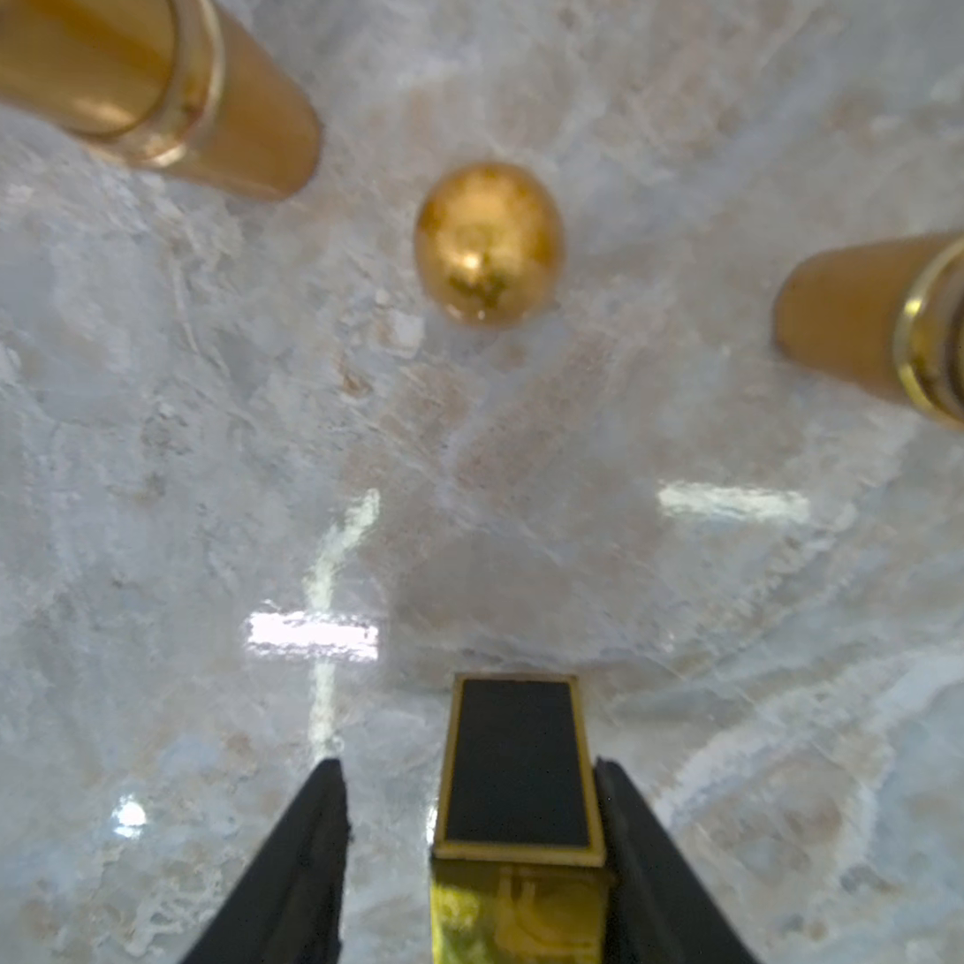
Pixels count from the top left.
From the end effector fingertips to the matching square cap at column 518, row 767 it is 0.4 in.
